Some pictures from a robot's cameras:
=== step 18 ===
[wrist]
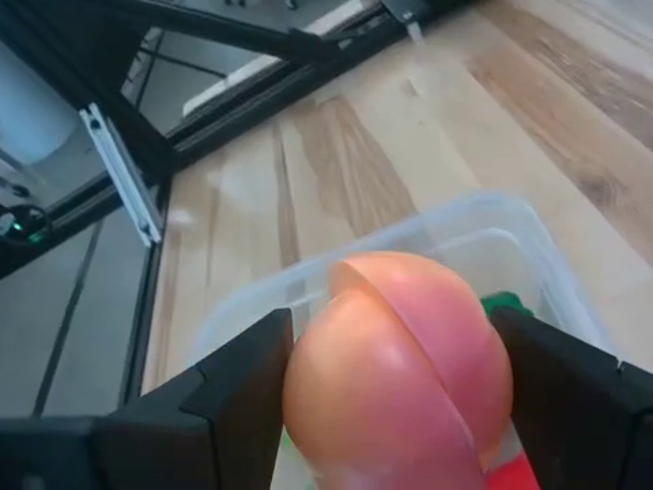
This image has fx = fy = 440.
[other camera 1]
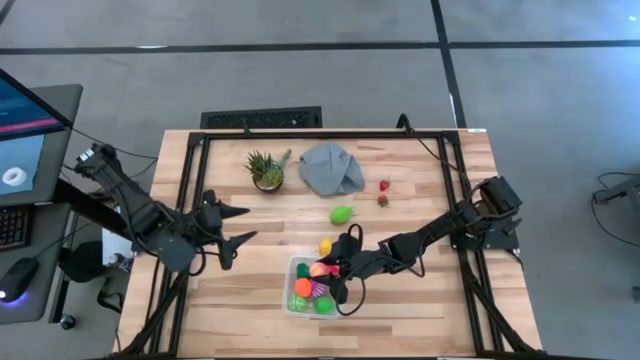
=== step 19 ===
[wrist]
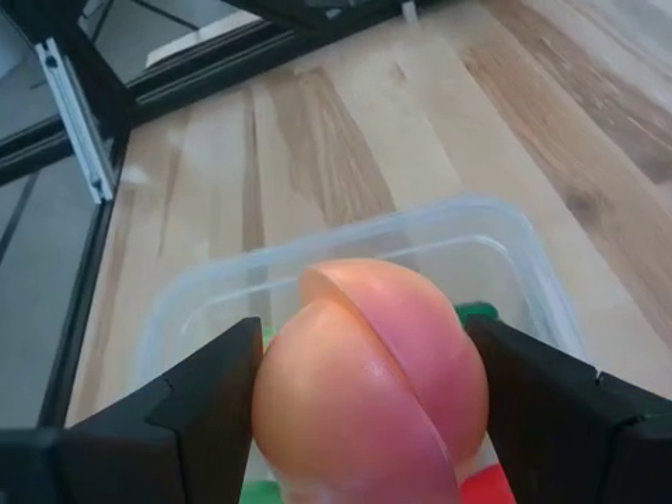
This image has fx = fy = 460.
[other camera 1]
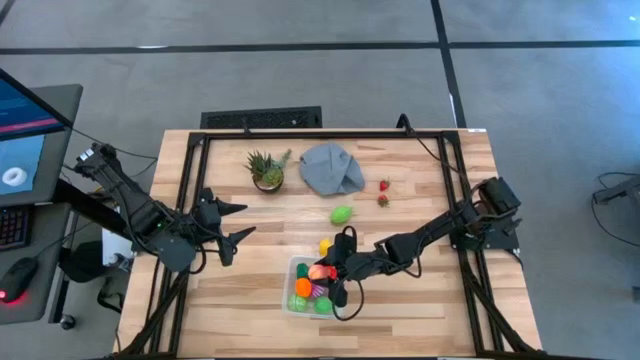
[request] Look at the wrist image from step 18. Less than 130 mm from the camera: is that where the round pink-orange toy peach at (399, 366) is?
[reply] Yes.
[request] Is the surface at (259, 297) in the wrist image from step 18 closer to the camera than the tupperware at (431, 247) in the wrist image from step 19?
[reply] No.
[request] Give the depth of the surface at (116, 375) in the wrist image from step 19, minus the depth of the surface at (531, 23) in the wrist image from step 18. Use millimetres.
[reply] -80
